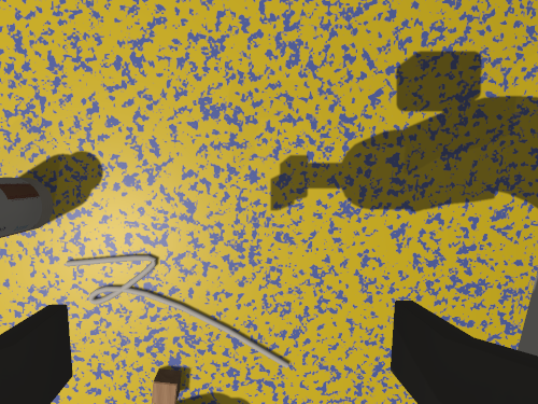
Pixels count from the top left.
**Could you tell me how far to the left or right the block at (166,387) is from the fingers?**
Left: 2.1 inches.

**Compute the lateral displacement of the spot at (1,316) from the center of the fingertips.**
Left: 7.8 inches.

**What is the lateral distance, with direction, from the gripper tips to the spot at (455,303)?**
Right: 7.3 inches.

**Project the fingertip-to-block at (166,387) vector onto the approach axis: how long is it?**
5.9 inches.

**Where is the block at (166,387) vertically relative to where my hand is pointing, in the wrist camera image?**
Down: 4.7 inches.

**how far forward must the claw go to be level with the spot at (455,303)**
6.4 inches.

